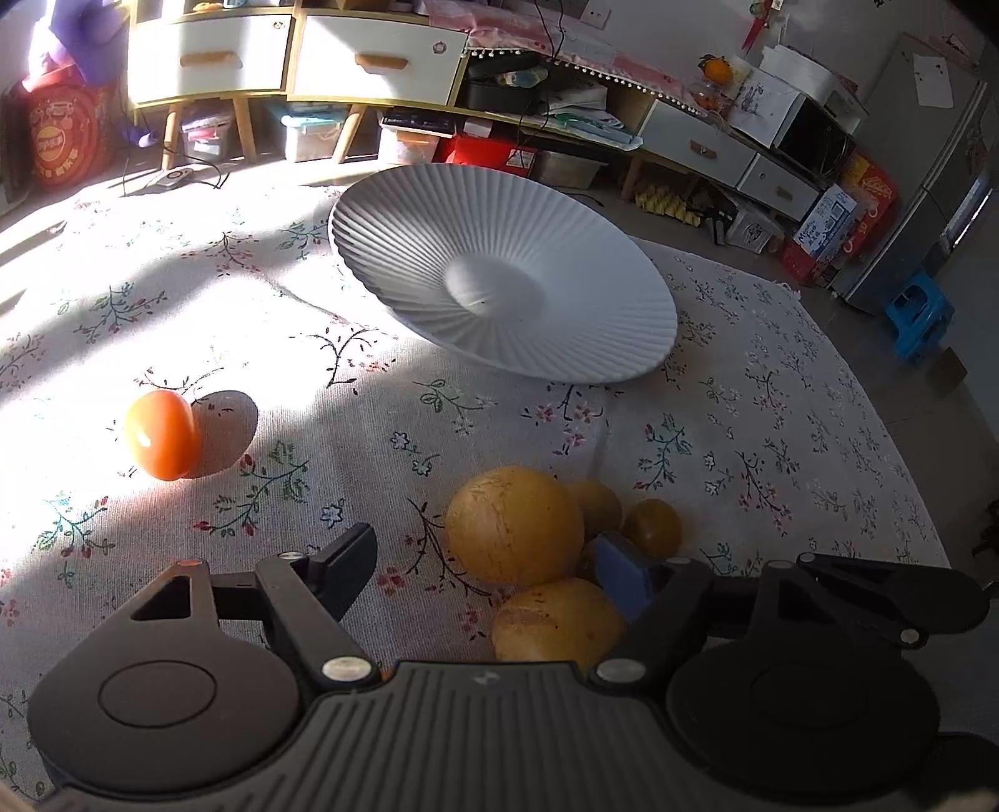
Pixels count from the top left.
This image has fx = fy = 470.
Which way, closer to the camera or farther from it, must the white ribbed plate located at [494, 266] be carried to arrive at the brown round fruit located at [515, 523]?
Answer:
closer
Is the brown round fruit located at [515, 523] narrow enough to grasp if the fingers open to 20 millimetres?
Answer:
no
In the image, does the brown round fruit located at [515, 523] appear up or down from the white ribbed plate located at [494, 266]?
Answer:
down
